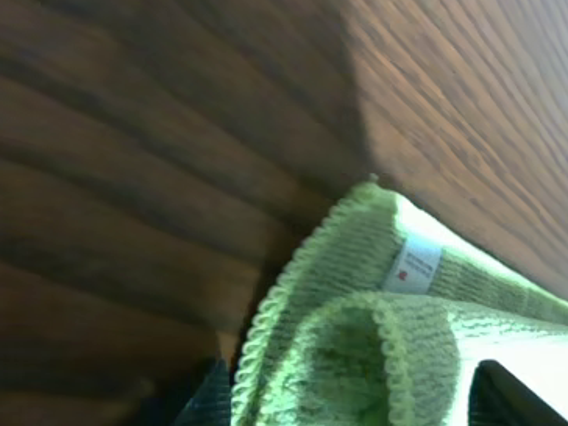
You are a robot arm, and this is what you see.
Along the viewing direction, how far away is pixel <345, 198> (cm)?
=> Estimated at 11.5 cm.
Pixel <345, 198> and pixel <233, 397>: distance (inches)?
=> Close to 1.9 in.
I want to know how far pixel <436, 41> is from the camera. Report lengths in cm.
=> 12.7 cm from the camera.
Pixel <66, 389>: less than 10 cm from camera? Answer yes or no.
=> Yes.
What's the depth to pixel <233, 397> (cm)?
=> Estimated at 9.8 cm.
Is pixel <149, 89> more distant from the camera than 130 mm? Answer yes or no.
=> No.
